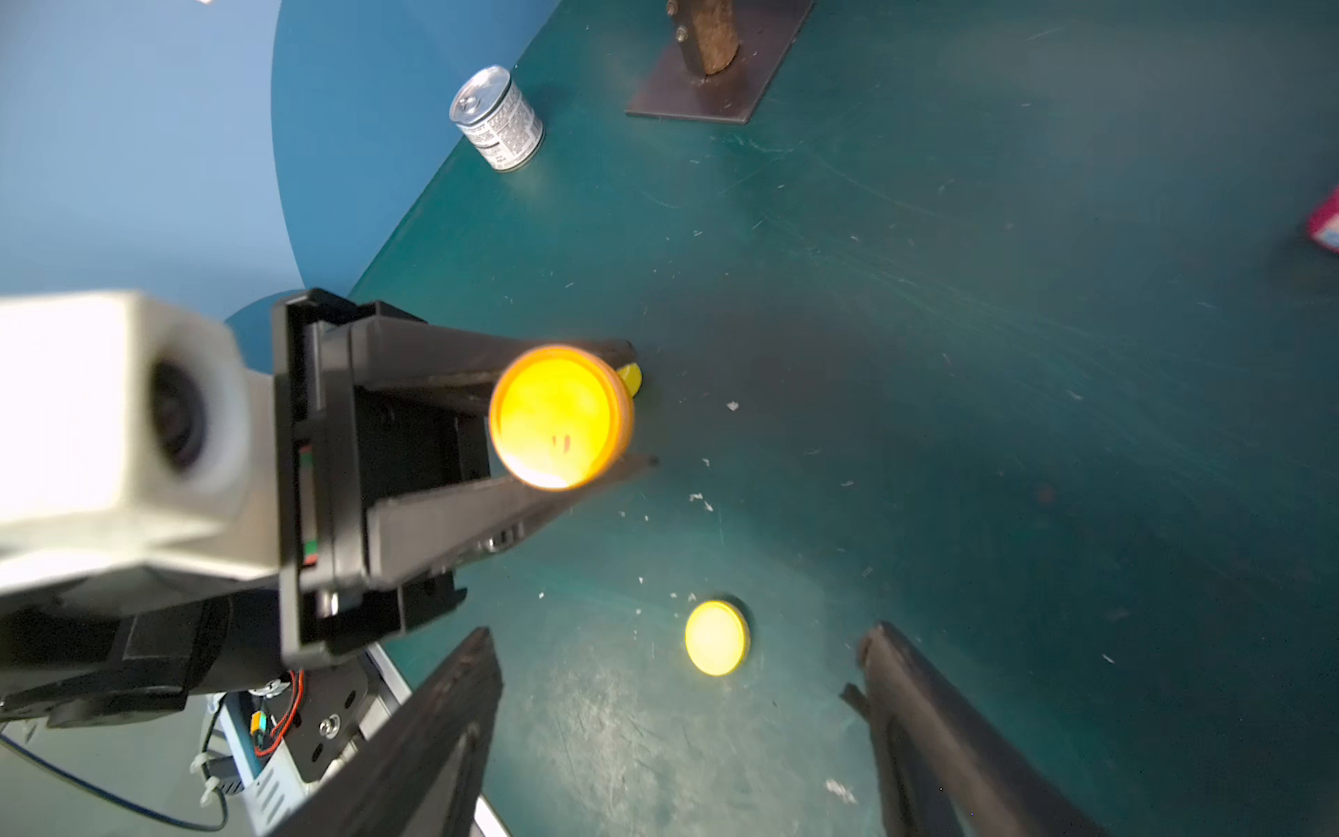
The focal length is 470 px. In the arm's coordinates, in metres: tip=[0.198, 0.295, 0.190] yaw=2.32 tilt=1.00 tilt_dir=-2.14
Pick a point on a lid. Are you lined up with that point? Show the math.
Lid: at (560, 411)
Spot straight below the gripper: (800, 662)
Gap right in the image ~ -0.024 m
Gap up in the image ~ 0.049 m
Image right, in the arm's axes = (cos(yaw), sin(yaw)) = (cos(2.32), sin(2.32)) = (-0.681, 0.732)
Image up, in the arm's axes = (-sin(yaw), cos(yaw)) = (-0.732, -0.681)
Move = gap right * image right + gap up * image up = -0.024 * (-0.681, 0.732) + 0.049 * (-0.732, -0.681) = (-0.020, -0.051) m
Target = tip + move = (0.198, 0.295) + (-0.020, -0.051) = (0.178, 0.244) m
Length of the move = sqrt((-0.020)**2 + (-0.051)**2) = 0.055 m
Lined up (within 0.02 m)? 0.055 >= 0.02, so no
